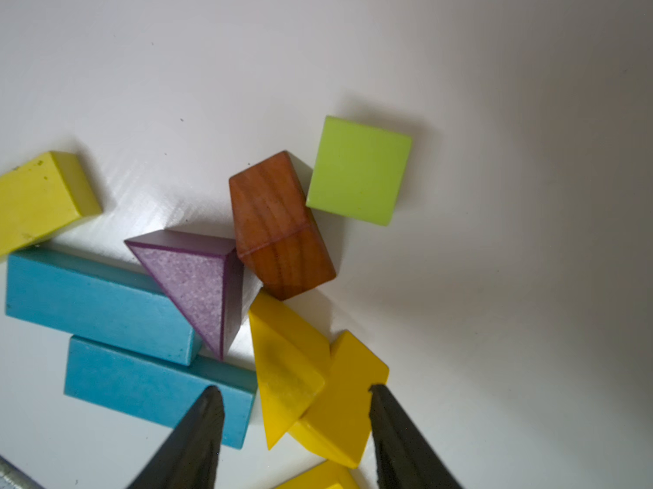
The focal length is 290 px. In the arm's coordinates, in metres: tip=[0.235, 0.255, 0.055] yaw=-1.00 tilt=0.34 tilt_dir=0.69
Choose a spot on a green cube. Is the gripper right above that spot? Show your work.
Green cube: at (361, 157)
Where the gripper would land: (291, 367)
Error right in the picture ≈ 0.024 m
Error up in the picture ≈ 0.076 m
Picture right, in the arm's axes = (cos(yaw), sin(yaw)) = (cos(-1.00), sin(-1.00)) = (0.540, -0.841)
Picture up, in the arm's axes = (-sin(yaw), cos(yaw)) = (0.841, 0.540)
Move = error right × picture right + error up × picture up = 0.024 × (0.540, -0.841) + 0.076 × (0.841, 0.540) = (0.077, 0.021) m
Goal = tip + move = (0.235, 0.255) + (0.077, 0.021) = (0.312, 0.276) m
Length of the move = √(0.077² + 0.021²) = 0.080 m
Lined up (within 0.02 m)? 0.080 ≥ 0.02, so no
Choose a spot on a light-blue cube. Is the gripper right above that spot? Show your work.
Light-blue cube: at (90, 299)
Where the gripper would land: (291, 367)
Error right in the picture ≈ -0.092 m
Error up in the picture ≈ 0.019 m
Picture right, in the arm's axes = (cos(yaw), sin(yaw)) = (cos(-1.00), sin(-1.00)) = (0.540, -0.841)
Picture up, in the arm's axes = (-sin(yaw), cos(yaw)) = (0.841, 0.540)
Move = error right × picture right + error up × picture up = -0.092 × (0.540, -0.841) + 0.019 × (0.841, 0.540) = (-0.034, 0.088) m
Goal = tip + move = (0.235, 0.255) + (-0.034, 0.088) = (0.201, 0.343) m
Length of the move = √((-0.034)² + 0.088²) = 0.094 m
Lined up (within 0.02 m)? 0.094 ≥ 0.02, so no
